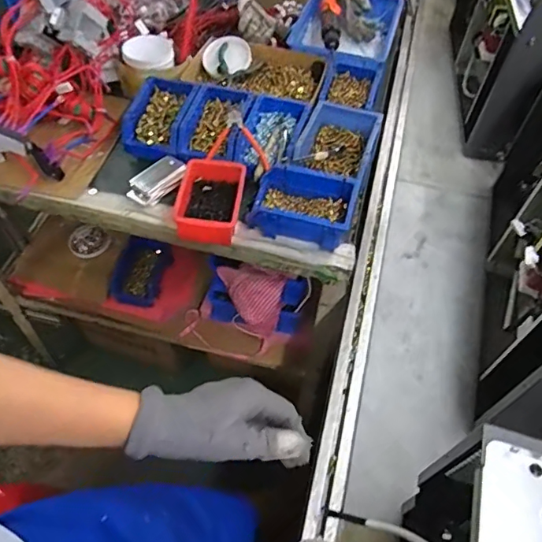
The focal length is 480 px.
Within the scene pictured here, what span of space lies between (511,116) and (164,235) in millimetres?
639

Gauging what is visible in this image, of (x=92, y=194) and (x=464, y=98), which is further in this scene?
(x=464, y=98)

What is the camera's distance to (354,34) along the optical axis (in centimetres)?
106.7

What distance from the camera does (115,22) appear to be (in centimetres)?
99.3

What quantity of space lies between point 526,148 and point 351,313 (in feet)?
1.341

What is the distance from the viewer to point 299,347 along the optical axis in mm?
1034

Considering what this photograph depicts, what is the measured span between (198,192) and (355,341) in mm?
353

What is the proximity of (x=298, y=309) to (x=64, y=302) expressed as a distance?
0.566 m

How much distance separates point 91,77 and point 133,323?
1.746 ft

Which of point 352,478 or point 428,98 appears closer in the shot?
point 352,478

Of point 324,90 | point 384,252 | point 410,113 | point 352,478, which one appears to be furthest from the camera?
point 410,113

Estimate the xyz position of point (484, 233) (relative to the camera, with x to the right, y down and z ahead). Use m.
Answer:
(0.369, -0.065, 0.826)

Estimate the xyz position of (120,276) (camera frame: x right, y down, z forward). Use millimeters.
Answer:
(-354, 14, 1129)

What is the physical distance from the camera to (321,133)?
893 mm

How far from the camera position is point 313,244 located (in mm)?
765

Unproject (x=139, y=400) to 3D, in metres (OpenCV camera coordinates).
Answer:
(-0.103, 0.101, 0.372)

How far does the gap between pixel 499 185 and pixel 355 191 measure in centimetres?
29.9

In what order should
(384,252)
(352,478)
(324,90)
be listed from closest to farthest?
(352,478), (384,252), (324,90)

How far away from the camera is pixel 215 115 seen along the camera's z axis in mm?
892

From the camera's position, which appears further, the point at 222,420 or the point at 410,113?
the point at 410,113

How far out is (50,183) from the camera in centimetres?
80.6

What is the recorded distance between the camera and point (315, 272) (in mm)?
762

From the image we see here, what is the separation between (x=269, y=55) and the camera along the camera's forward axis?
3.274 ft
